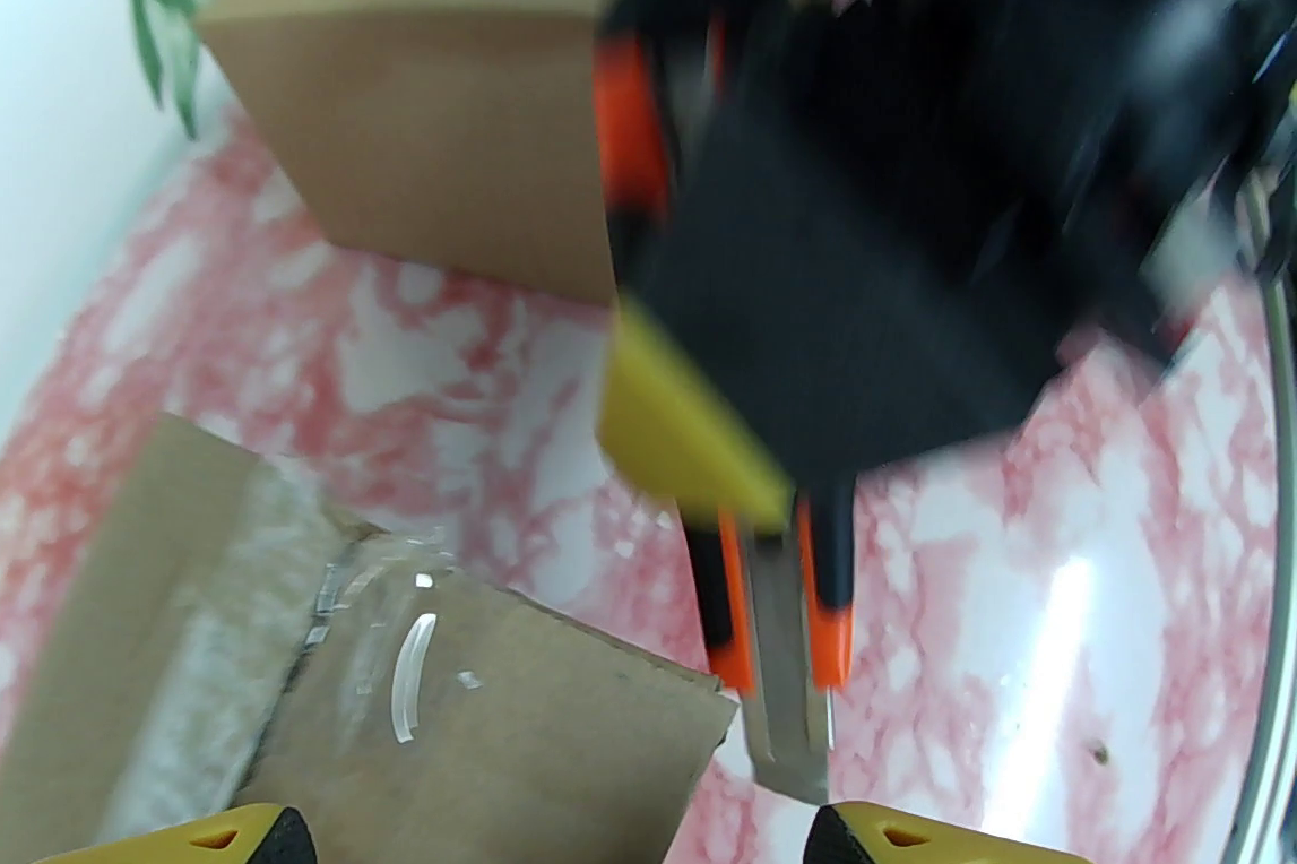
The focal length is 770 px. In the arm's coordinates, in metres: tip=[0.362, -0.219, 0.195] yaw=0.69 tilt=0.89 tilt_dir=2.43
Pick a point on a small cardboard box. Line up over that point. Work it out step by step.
Small cardboard box: at (495, 800)
Going straight down, the gripper lands at: (547, 816)
Gap right in the picture ≈ -0.008 m
Gap up in the picture ≈ 0.003 m
Picture right, in the arm's axes = (cos(yaw), sin(yaw)) = (cos(0.69), sin(0.69)) = (0.771, 0.637)
Picture up, in the arm's axes = (-sin(yaw), cos(yaw)) = (-0.637, 0.771)
Move = gap right × picture right + gap up × picture up = -0.008 × (0.771, 0.637) + 0.003 × (-0.637, 0.771) = (-0.008, -0.003) m
Target = tip + move = (0.362, -0.219) + (-0.008, -0.003) = (0.354, -0.222) m
Length of the move = √((-0.008)² + (-0.003)²) = 0.009 m
Lined up before the move (within 0.02 m)? 0.009 < 0.02, so yes
